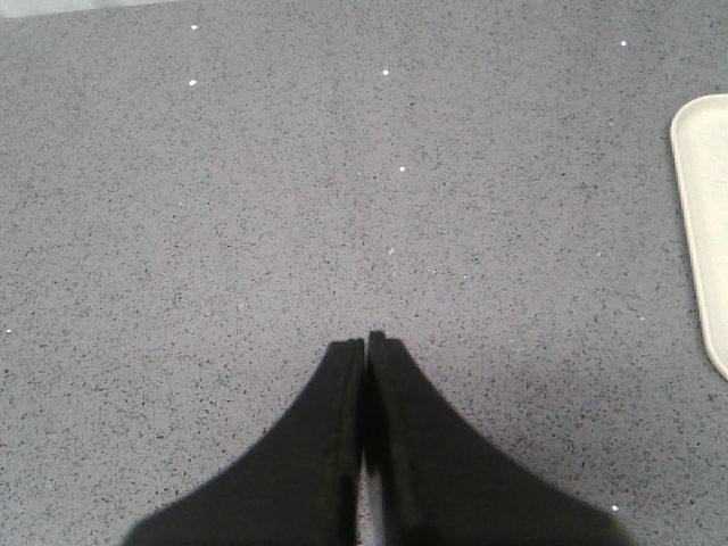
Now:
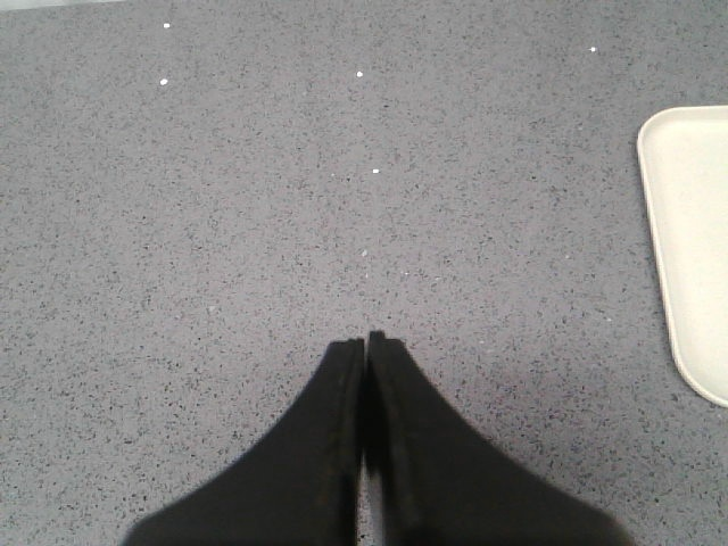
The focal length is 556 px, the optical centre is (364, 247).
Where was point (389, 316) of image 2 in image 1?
[417, 314]
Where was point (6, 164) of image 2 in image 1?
[40, 165]
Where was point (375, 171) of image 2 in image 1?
[402, 169]
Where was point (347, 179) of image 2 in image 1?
[374, 177]
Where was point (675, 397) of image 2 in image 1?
[710, 398]
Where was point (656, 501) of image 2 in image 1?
[692, 503]
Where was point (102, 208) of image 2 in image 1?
[134, 208]
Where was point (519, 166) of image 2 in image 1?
[548, 163]
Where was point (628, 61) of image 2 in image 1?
[660, 55]
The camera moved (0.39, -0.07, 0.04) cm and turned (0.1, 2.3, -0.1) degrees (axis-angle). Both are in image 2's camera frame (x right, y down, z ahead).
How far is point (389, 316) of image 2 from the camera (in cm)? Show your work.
Same point in image 1: (417, 314)
Lens distortion: small
Corrected for the turn = (417, 314) rotated by (-0.1, -2.3, 0.1) degrees = (394, 315)
Parallax in x = 394 - 389 = 5 px, too small to triangulate
Depth ≈ 39.0 cm
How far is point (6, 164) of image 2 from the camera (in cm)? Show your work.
Same point in image 1: (40, 165)
Lens distortion: small
Corrected for the turn = (40, 165) rotated by (-0.1, -2.3, 0.1) degrees = (10, 163)
Parallax in x = 10 - 6 = 4 px, too small to triangulate
Depth ≈ 51.4 cm
